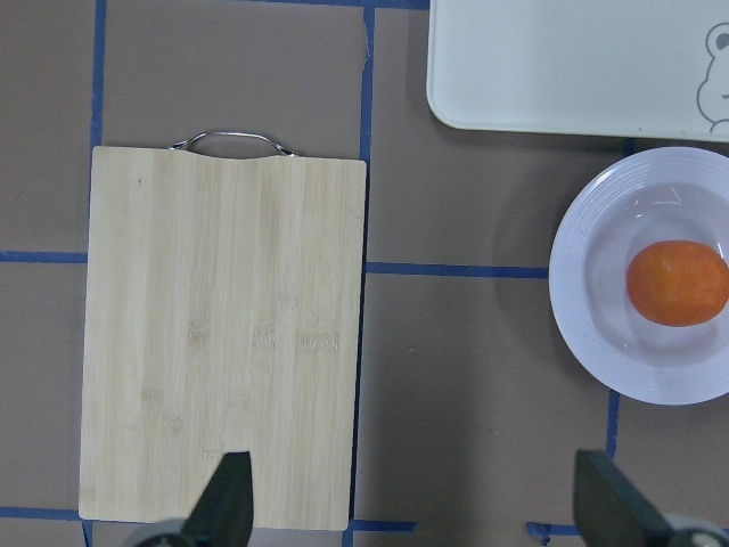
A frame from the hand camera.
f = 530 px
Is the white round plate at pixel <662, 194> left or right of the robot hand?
right
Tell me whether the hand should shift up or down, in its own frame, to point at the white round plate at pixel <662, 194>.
up
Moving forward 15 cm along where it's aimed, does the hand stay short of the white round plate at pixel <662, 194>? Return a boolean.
True
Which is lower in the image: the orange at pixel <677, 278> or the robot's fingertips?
The robot's fingertips
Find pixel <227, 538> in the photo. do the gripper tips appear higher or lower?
Higher
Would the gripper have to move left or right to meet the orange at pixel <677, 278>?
right
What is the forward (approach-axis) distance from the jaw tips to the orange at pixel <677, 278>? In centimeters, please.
26.0
